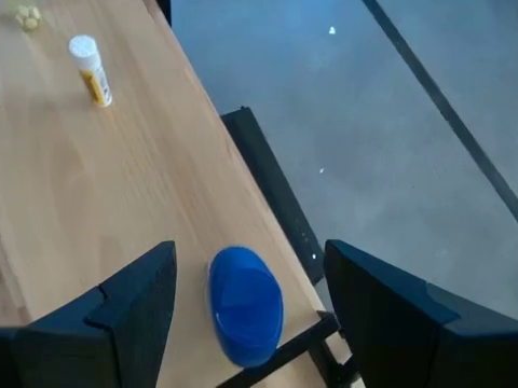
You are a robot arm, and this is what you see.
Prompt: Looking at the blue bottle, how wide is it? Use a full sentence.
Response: The blue bottle has a width of 4.1 centimeters.

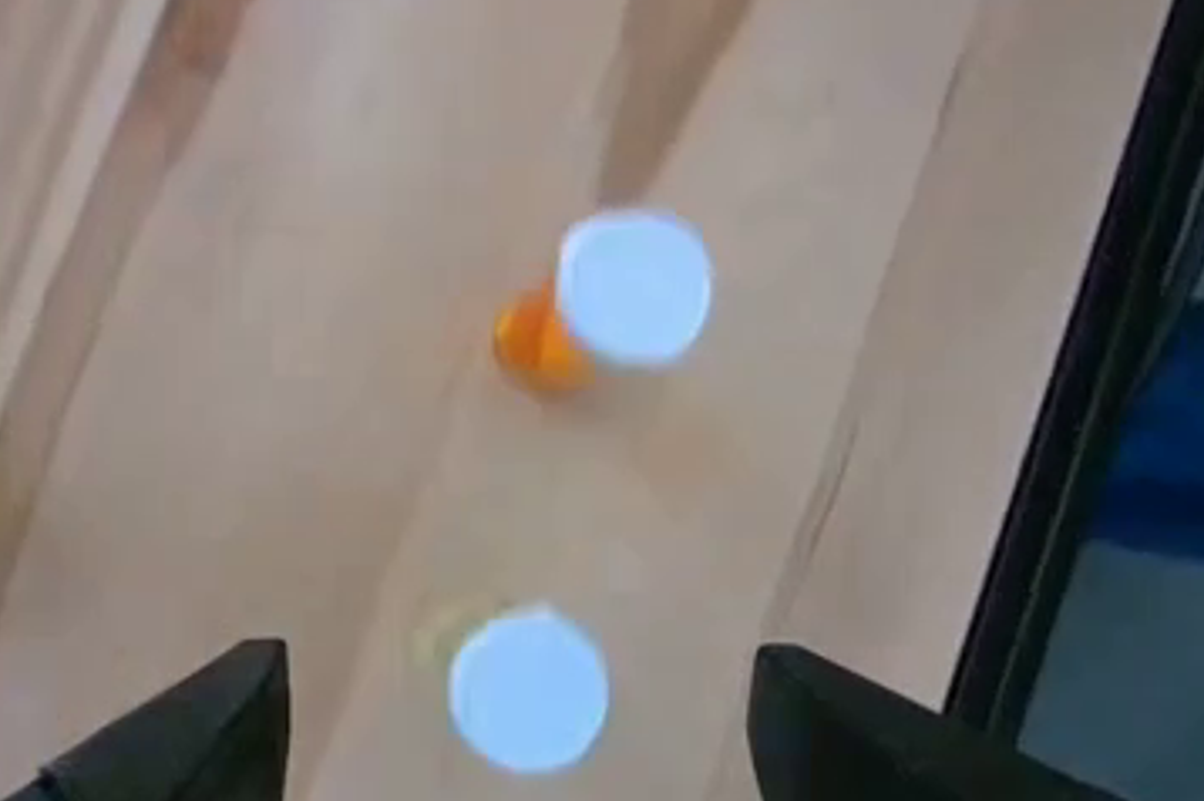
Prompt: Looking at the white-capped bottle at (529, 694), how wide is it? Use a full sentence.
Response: The white-capped bottle at (529, 694) has a width of 2.8 centimeters.

